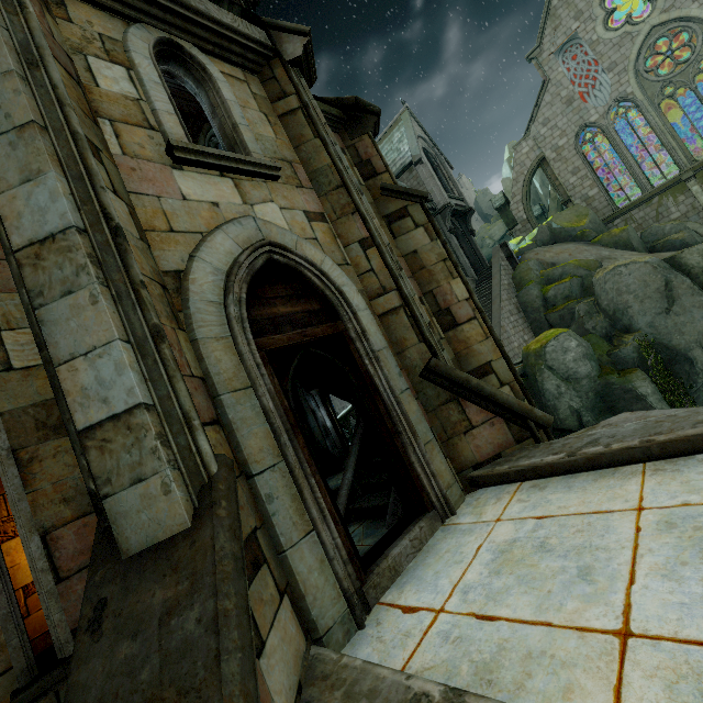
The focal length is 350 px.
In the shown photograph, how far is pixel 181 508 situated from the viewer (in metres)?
2.22

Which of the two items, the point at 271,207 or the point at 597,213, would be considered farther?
the point at 597,213

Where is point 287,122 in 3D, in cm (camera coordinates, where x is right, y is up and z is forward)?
(-103, 367, 562)

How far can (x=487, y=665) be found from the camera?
7.09ft

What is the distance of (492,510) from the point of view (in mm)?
4043

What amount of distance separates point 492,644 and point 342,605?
129 centimetres

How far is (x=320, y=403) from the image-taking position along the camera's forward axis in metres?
10.7

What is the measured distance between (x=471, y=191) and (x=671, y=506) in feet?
251

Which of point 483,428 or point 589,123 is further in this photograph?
point 589,123

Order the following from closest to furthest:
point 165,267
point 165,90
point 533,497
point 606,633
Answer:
point 606,633
point 165,267
point 533,497
point 165,90

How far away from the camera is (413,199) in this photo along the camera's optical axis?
739 centimetres

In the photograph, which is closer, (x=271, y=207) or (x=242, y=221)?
(x=242, y=221)

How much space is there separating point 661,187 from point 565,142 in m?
7.61

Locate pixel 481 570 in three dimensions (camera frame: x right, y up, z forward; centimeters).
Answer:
(114, -192, 307)

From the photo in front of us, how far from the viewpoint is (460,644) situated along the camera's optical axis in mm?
2408

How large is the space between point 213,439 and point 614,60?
118ft

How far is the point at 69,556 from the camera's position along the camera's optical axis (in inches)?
137

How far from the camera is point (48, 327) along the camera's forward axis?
7.89ft

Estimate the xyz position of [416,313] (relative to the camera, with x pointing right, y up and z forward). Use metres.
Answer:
(0.95, 0.55, 5.11)

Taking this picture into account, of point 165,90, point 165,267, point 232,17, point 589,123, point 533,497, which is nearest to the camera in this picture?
point 165,267

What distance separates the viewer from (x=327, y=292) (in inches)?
182

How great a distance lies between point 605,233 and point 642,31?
13.5 m

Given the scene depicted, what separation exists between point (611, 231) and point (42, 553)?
30.3 m
